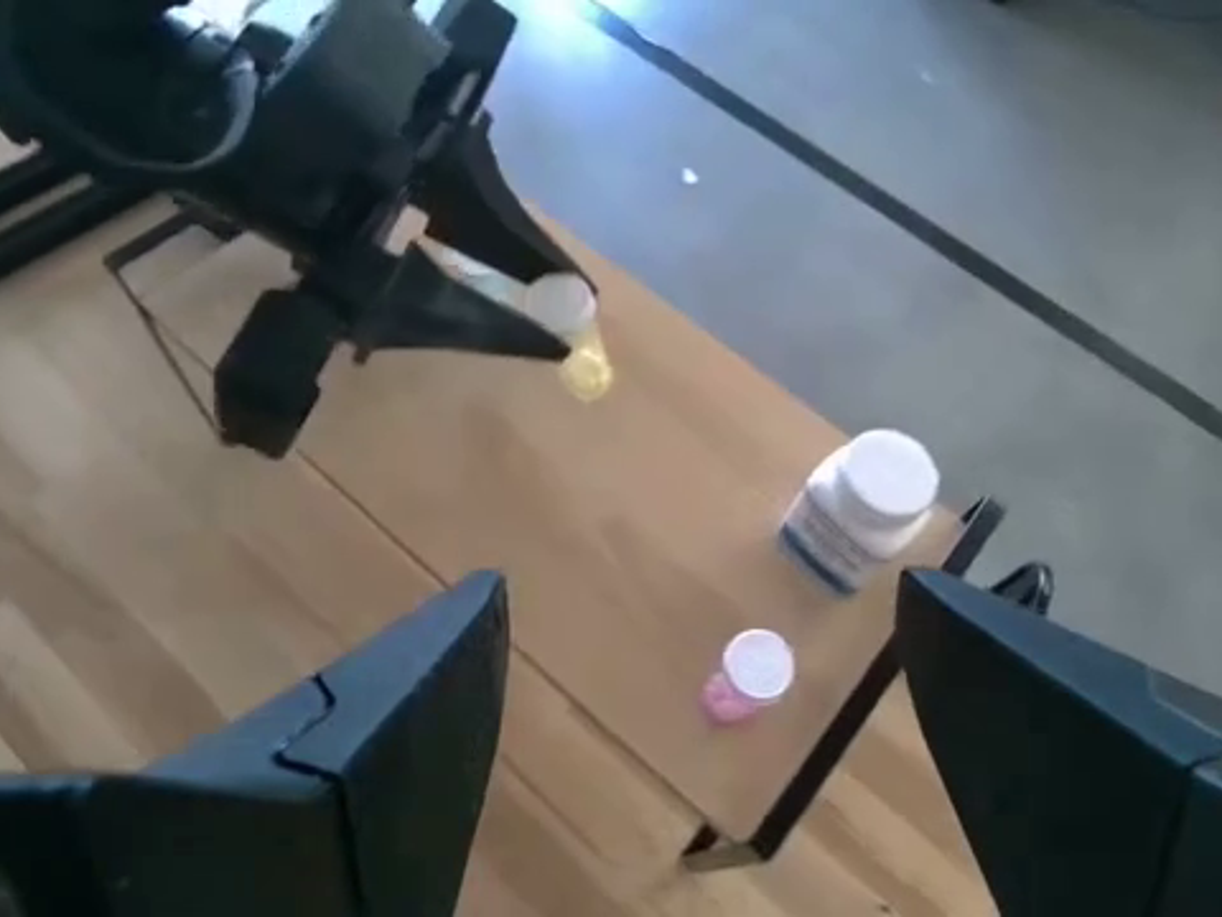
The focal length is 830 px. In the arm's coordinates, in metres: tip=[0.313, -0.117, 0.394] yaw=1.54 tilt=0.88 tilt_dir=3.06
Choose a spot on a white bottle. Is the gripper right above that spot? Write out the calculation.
White bottle: pixel (861, 508)
Going straight down, the gripper lands at: (602, 850)
Offset right in the picture ~ 0.091 m
Offset up in the picture ~ 0.108 m
Picture right, in the arm's axes = (cos(yaw), sin(yaw)) = (cos(1.54), sin(1.54)) = (0.031, 1.000)
Picture up, in the arm's axes = (-sin(yaw), cos(yaw)) = (-1.000, 0.031)
Move = offset right * picture right + offset up * picture up = 0.091 * (0.031, 1.000) + 0.108 * (-1.000, 0.031) = (-0.105, 0.094) m
New position = tip + move = (0.313, -0.117) + (-0.105, 0.094) = (0.208, -0.023) m
Distance to move = sqrt((-0.105)**2 + 0.094**2) = 0.141 m
Lined up (within 0.02 m)? 0.141 >= 0.02, so no
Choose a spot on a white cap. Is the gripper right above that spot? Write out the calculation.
White cap: pixel (759, 666)
Going straight down, the gripper lands at: (602, 850)
Offset right in the picture ~ 0.051 m
Offset up in the picture ~ 0.049 m
Picture right, in the arm's axes = (cos(yaw), sin(yaw)) = (cos(1.54), sin(1.54)) = (0.031, 1.000)
Picture up, in the arm's axes = (-sin(yaw), cos(yaw)) = (-1.000, 0.031)
Move = offset right * picture right + offset up * picture up = 0.051 * (0.031, 1.000) + 0.049 * (-1.000, 0.031) = (-0.047, 0.053) m
New position = tip + move = (0.313, -0.117) + (-0.047, 0.053) = (0.266, -0.064) m
Distance to move = sqrt((-0.047)**2 + 0.053**2) = 0.071 m
Lined up (within 0.02 m)? 0.071 >= 0.02, so no
